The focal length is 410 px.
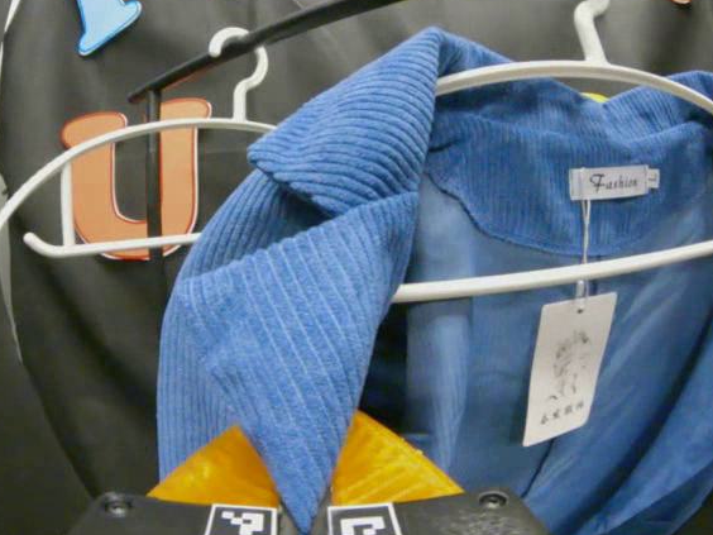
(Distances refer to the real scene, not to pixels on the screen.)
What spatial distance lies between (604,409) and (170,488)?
0.228 meters

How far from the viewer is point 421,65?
0.122 m

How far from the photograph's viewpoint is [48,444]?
60.3 cm

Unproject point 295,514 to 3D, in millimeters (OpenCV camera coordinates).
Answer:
(-11, 63, 74)

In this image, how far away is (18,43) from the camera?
487 millimetres

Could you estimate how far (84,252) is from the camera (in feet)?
0.631

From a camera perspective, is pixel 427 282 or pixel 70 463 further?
pixel 70 463

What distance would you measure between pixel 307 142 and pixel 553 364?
0.523 ft

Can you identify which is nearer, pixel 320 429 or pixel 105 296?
pixel 320 429

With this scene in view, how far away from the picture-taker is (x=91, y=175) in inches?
22.14

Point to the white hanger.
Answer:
[568, 275]

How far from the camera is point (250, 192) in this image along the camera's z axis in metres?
0.123

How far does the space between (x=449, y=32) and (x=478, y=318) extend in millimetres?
566

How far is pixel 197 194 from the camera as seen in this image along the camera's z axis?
0.575 metres

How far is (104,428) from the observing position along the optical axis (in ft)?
2.147

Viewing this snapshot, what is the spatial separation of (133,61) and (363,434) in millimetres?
729

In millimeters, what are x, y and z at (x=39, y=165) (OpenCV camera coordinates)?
(-583, -200, 555)

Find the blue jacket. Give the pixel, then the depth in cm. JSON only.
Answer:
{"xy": [611, 353], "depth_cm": 18.2}

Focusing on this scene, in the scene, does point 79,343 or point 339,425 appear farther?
point 79,343
